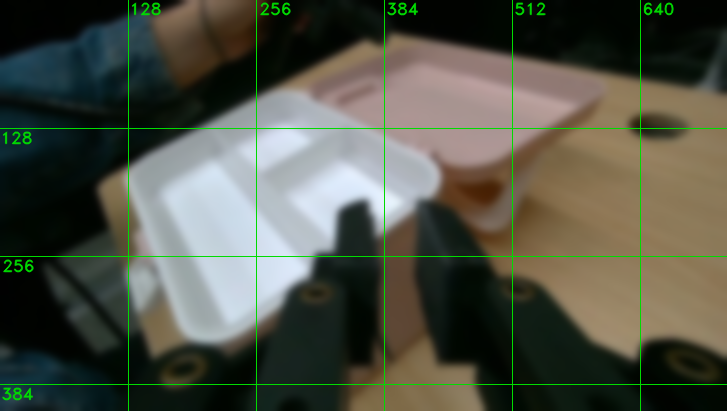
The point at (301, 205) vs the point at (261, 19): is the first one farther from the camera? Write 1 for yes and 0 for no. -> 0
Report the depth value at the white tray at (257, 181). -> 26.6 centimetres
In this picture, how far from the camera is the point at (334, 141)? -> 28.3 centimetres
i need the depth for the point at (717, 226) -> 29.4 centimetres
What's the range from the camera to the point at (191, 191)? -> 30.1 centimetres
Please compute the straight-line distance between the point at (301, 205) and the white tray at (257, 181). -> 3.6 centimetres
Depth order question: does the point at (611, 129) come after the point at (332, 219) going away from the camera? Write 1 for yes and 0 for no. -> 1
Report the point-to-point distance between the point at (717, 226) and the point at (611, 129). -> 14.8 centimetres
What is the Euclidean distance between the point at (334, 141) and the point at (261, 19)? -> 17.9 centimetres
